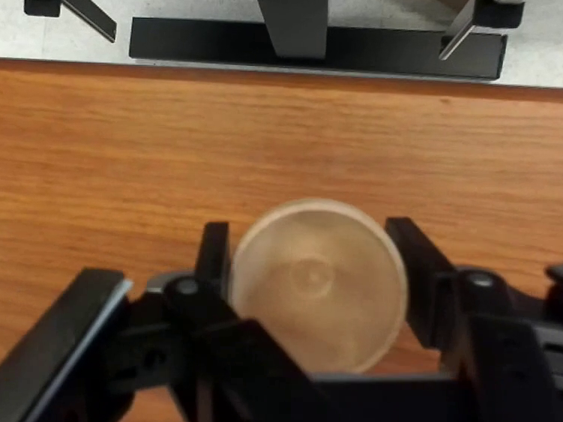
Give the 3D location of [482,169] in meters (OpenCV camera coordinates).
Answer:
(0.066, -0.014, 0.192)

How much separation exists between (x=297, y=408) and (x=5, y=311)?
0.561 feet

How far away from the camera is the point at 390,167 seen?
19.5 cm

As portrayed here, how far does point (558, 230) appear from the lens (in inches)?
7.53

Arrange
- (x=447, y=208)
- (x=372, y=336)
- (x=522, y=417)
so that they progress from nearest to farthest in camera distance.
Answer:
(x=522, y=417) < (x=372, y=336) < (x=447, y=208)

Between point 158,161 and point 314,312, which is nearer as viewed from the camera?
point 314,312

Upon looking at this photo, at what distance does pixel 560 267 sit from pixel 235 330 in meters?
0.08

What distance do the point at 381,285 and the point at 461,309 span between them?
0.04 meters

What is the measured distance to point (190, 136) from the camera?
0.20 m

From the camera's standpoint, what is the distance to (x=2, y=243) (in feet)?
0.68

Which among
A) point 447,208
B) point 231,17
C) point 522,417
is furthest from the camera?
point 231,17

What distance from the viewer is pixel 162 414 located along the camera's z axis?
20.4 cm

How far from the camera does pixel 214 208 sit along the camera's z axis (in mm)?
200

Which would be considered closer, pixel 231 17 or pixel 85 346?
pixel 85 346

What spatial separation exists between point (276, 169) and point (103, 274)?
0.09 metres

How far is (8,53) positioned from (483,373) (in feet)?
3.46

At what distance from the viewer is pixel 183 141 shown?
200mm

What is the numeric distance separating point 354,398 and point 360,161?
0.12m

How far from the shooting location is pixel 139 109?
20.1 cm

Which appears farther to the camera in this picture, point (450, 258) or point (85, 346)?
point (450, 258)

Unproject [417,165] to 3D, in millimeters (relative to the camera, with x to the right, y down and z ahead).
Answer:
(46, -16, 194)

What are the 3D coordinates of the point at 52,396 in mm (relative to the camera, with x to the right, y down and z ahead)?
(-35, 29, 82)

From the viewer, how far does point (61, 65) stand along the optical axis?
0.21 metres
